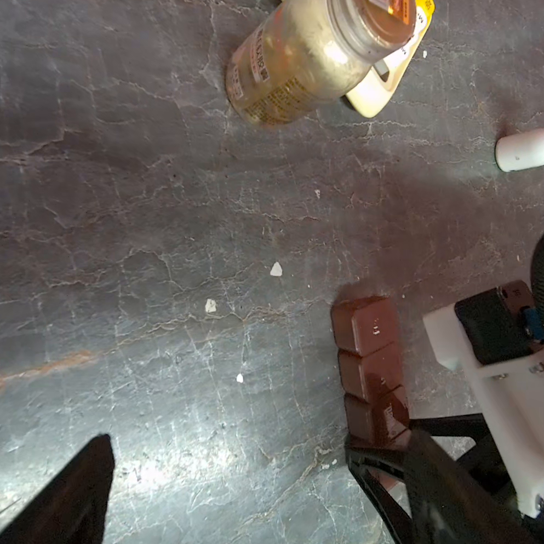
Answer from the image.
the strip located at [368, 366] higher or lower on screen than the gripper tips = Higher.
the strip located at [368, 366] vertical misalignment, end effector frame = 8.8 centimeters down.
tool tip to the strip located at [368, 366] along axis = 12.0 centimeters.
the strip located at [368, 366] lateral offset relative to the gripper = 7.4 centimeters right.
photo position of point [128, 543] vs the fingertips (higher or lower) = Lower.
